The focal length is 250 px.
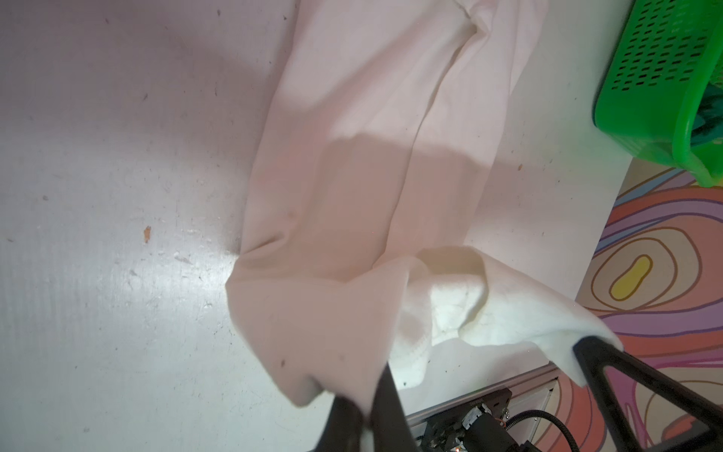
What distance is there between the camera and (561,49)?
27.8 centimetres

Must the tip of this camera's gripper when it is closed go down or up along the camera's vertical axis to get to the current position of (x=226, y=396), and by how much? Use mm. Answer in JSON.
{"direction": "down", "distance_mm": 80}

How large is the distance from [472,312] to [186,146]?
198 mm

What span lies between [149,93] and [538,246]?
450 millimetres

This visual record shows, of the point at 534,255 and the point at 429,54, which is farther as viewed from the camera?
the point at 534,255

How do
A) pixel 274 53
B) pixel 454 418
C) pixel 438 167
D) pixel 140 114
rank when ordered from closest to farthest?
pixel 140 114 < pixel 274 53 < pixel 438 167 < pixel 454 418

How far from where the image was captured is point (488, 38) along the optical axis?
0.215m

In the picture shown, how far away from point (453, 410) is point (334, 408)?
0.404m

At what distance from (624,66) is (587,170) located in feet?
0.423

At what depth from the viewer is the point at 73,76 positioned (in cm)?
12.1

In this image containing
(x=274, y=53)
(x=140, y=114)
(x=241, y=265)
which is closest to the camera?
(x=140, y=114)

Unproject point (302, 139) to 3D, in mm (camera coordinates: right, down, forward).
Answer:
(-42, -54, 176)

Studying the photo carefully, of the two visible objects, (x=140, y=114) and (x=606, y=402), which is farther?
(x=606, y=402)

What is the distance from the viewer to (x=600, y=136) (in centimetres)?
36.7

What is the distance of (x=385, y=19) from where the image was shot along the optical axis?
180mm

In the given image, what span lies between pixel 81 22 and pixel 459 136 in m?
0.253

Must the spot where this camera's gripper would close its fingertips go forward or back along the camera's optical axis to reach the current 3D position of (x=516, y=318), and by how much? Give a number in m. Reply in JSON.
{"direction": "forward", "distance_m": 0.068}

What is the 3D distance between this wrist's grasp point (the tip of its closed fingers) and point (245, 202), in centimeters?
12.7

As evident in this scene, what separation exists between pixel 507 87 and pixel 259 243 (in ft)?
0.857

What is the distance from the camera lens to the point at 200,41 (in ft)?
0.454

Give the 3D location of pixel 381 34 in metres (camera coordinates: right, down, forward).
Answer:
(0.013, -0.125, 0.181)

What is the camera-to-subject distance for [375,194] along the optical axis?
0.217 m

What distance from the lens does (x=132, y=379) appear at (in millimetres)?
168

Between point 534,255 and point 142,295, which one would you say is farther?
point 534,255

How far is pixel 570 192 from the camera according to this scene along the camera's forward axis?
0.372 metres

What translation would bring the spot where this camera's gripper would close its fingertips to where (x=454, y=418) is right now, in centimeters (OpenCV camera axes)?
(13.6, 21.9, 27.9)

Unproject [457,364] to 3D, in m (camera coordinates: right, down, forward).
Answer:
(0.132, 0.185, 0.354)
